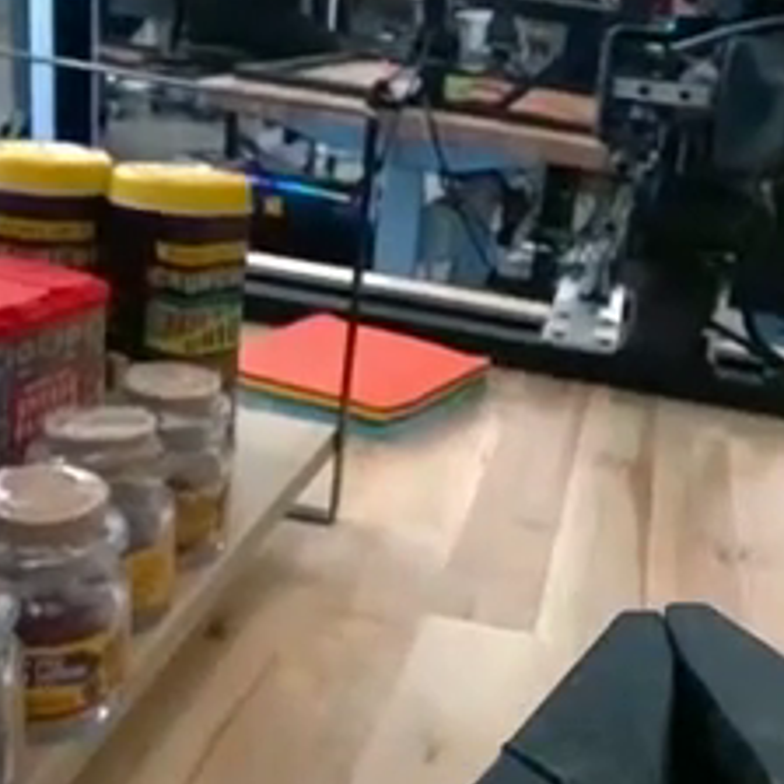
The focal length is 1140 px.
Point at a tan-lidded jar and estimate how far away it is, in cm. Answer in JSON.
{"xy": [43, 519], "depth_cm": 26.2}
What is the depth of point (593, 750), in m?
0.073
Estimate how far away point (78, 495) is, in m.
0.274
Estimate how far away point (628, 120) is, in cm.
55.6
